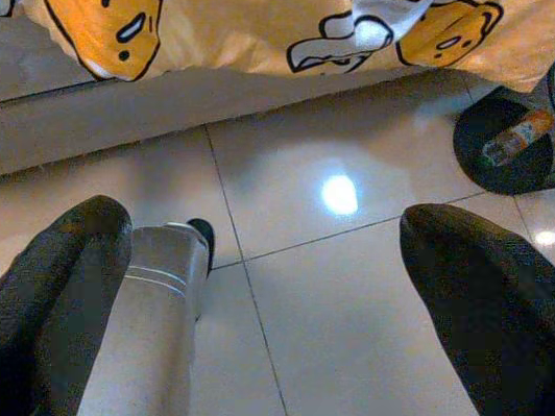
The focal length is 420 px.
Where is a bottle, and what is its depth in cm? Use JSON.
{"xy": [500, 150], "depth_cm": 74.4}
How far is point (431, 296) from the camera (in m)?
0.092
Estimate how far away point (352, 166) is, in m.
0.763
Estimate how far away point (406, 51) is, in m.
0.578
